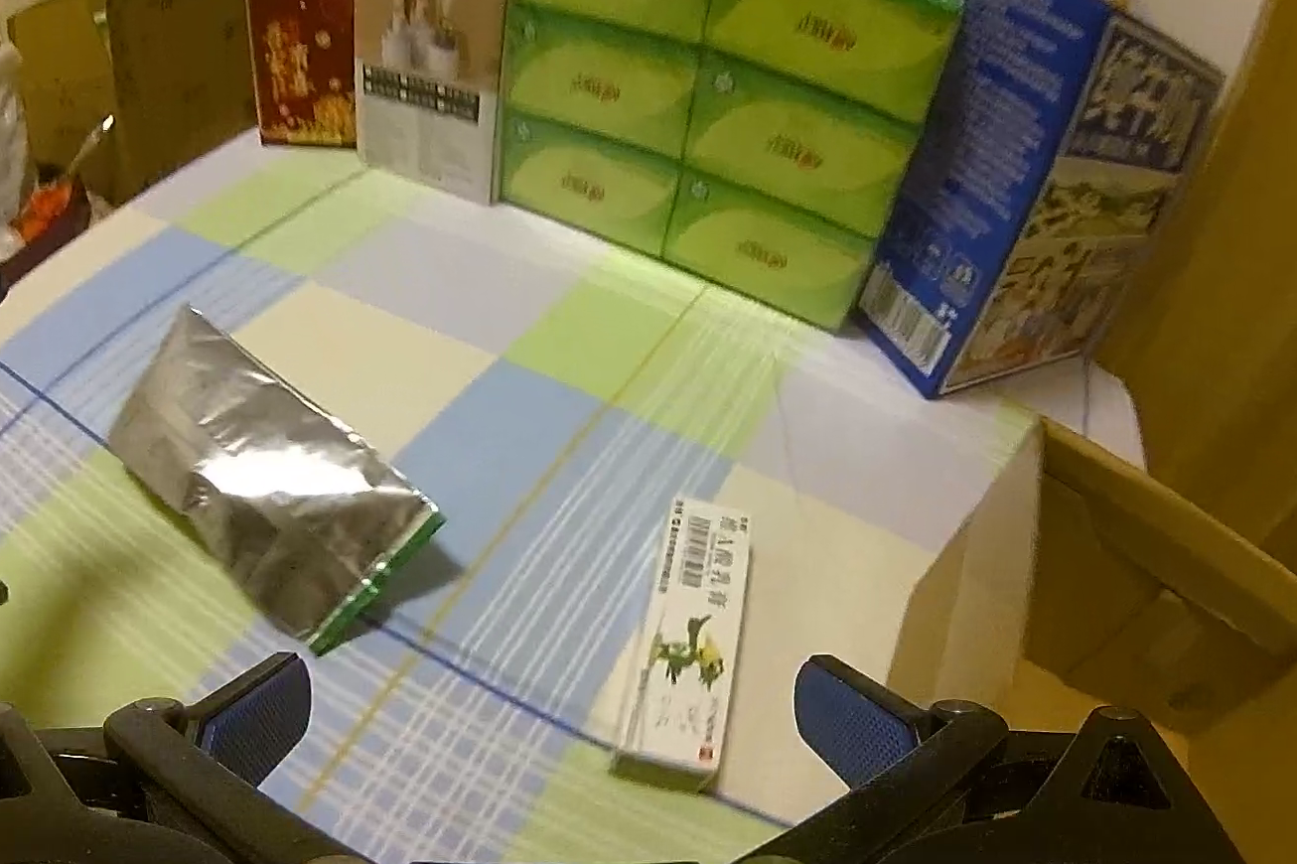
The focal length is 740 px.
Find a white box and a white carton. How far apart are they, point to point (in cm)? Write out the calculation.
White box: at (430, 63), depth ~ 44.4 cm
White carton: at (689, 650), depth ~ 27.5 cm
Difference in the image plane ~ 37.5 cm
Depth difference = 44.4 - 27.5 = 16.9 cm
Distance = sqrt(difference in the image plane**2 + depth difference**2) = sqrt(37.5**2 + 16.9**2) = 41.1 cm
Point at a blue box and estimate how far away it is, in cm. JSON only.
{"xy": [1022, 184], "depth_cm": 31.0}
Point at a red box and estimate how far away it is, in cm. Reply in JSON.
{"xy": [298, 59], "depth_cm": 47.9}
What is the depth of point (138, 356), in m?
0.39
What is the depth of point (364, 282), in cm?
44.1
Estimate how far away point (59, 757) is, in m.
0.07
